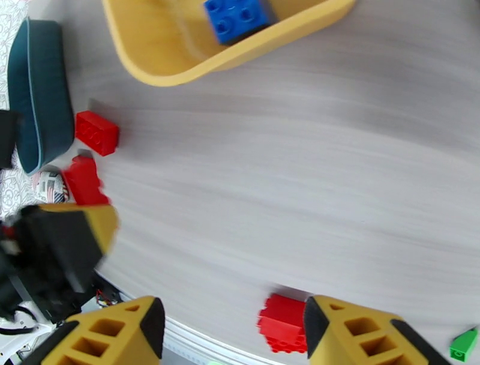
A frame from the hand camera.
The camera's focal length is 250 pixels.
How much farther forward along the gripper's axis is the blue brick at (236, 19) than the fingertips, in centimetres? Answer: 9
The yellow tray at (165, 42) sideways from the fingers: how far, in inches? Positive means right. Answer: -2
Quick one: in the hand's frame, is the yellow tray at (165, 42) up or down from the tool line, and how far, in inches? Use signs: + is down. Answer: -4
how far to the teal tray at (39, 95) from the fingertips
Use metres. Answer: 0.32
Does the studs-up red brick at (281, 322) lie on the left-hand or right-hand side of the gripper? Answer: right
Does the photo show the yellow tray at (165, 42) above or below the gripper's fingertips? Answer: above
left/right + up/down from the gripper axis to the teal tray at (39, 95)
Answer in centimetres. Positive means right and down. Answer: (-25, -8)
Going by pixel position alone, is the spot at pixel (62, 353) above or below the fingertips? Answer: below
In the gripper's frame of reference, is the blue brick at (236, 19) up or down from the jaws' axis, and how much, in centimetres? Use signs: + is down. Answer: -11
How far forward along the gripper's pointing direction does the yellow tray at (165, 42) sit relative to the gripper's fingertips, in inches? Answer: 5
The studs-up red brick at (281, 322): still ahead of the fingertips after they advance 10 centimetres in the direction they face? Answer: no
